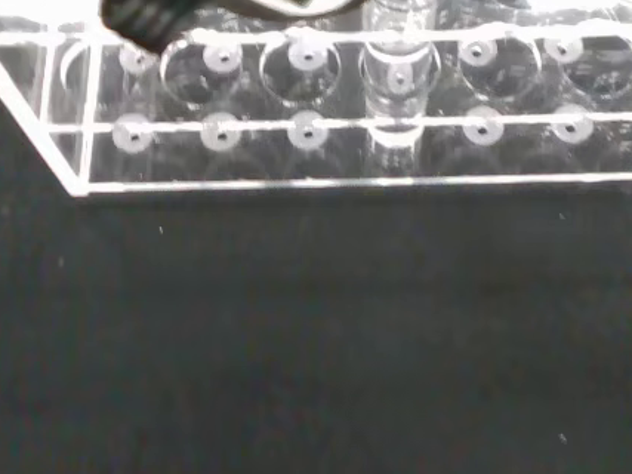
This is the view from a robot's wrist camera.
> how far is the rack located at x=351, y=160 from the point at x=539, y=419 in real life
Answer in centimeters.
Close to 8.5 centimeters.
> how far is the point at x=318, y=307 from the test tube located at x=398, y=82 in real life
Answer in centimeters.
Close to 6.2 centimeters.
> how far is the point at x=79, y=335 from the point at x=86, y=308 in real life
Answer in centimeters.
Close to 0.7 centimeters.
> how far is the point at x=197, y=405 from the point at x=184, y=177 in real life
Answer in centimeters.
Close to 6.3 centimeters.
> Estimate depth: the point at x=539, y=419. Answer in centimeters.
22.4 centimeters from the camera.
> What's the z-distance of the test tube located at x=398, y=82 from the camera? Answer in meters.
0.224 meters or so.
